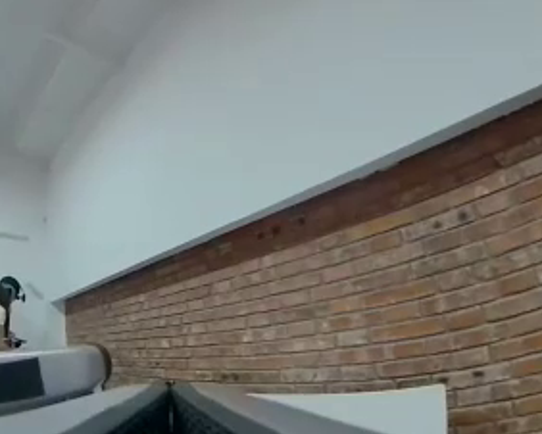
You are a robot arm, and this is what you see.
Question: Determine whether point column 181, row 60 is positioned farther from the camera than the table at pixel column 379, row 415.
Answer: Yes.

Question: Determine whether point column 231, row 22 is positioned farther from the camera than point column 289, row 377.
Answer: Yes.

Question: Determine whether point column 50, row 104 is positioned farther from the camera than point column 285, row 29.
Answer: Yes.

Question: Determine whether point column 435, row 267 is positioned farther from the camera than point column 323, row 279.
Answer: No.

Question: I need the actual distance from point column 323, row 279 to the table at pixel column 379, row 415, not the on-screen one.
Answer: Roughly 21.2 inches.

